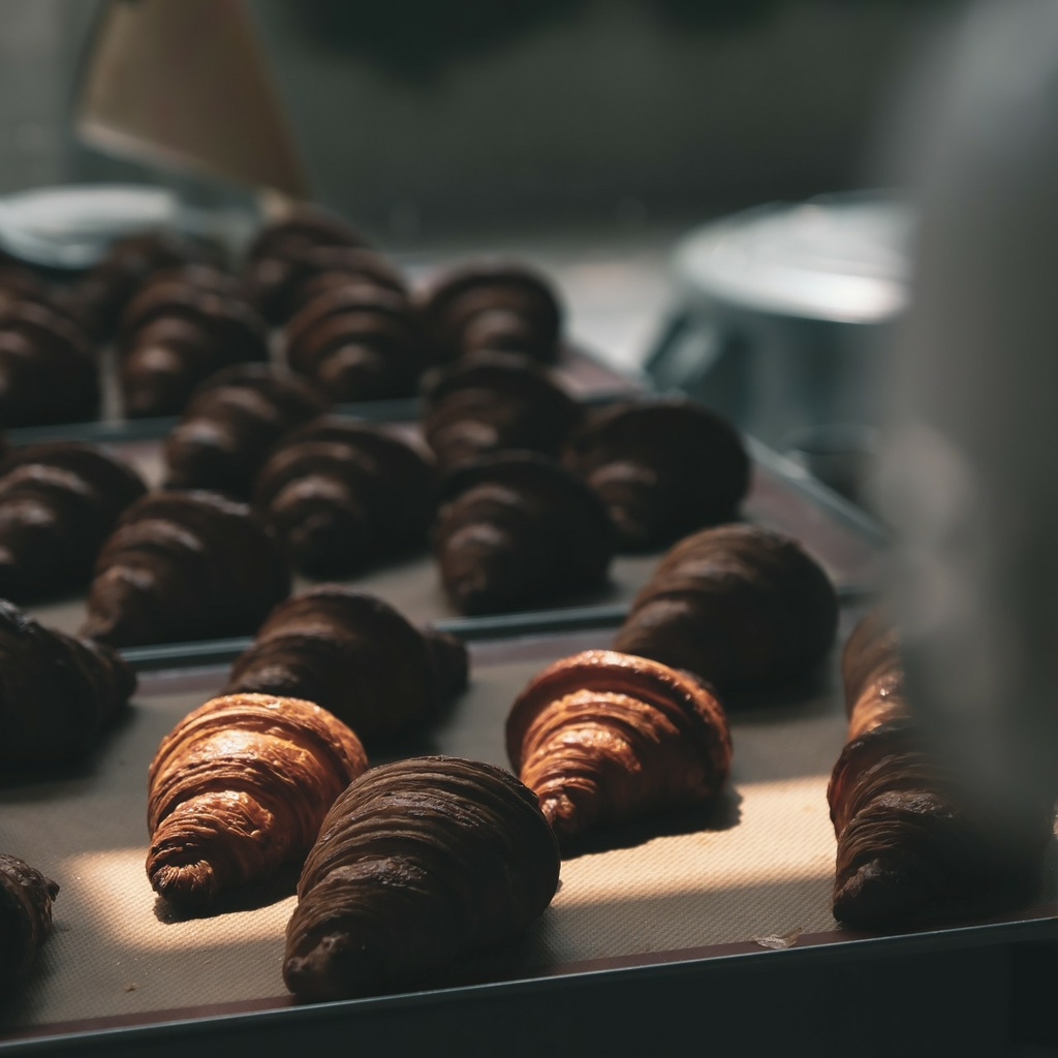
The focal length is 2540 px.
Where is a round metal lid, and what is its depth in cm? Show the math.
Location: (806, 258)
Opposite edges: (673, 265), (908, 254)
Size in the image = sqrt((908 - 673)^2 + (265 - 254)^2) = 235 px
Physical size: about 18.0 cm
Depth = focal length * physical size / size in the image = 2540 * 18.0 / 235 = 194.6 cm
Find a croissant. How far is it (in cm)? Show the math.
Location: (417, 877)
Opposite edges: (282, 970), (534, 797)
Size in the image = sqrt((534 - 282)^2 + (970 - 797)^2) = 306 px
Physical size: about 10.3 cm
Depth = focal length * physical size / size in the image = 2540 * 10.3 / 306 = 85.5 cm
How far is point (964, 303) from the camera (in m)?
0.680
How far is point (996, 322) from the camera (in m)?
0.680
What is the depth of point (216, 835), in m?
0.892
